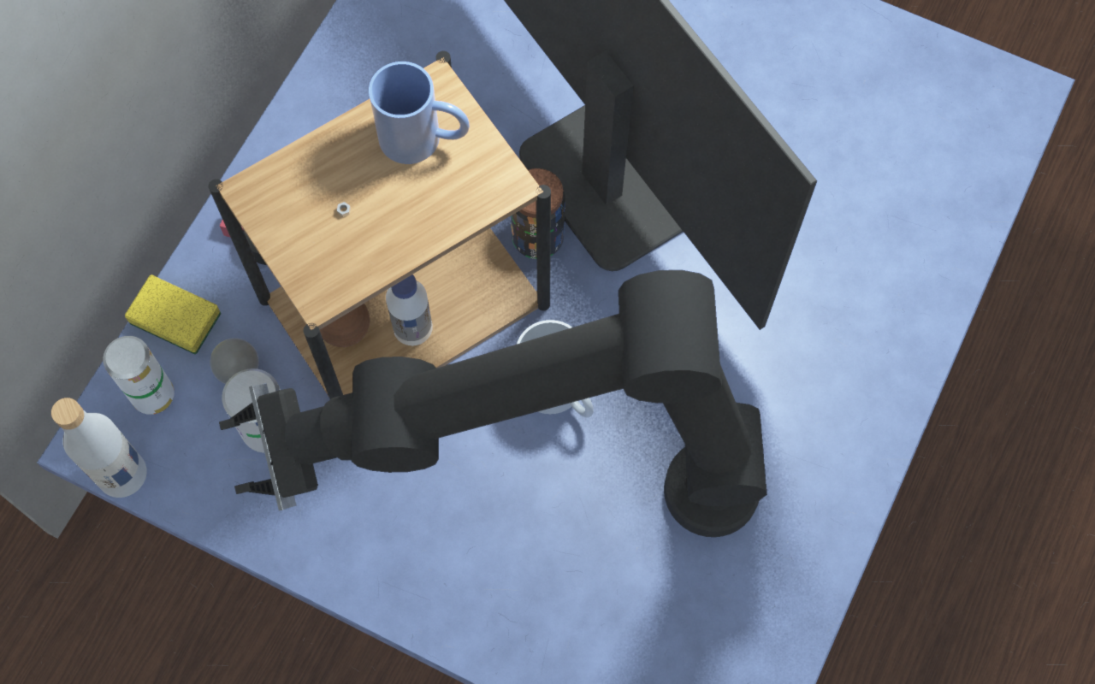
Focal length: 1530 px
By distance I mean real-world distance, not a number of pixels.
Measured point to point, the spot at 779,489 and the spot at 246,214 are 2 feet apart.
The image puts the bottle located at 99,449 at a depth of 6 feet.
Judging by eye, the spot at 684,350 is 4 feet from the camera.
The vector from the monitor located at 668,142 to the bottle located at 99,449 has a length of 2 feet.
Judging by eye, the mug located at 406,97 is 5 feet from the camera.
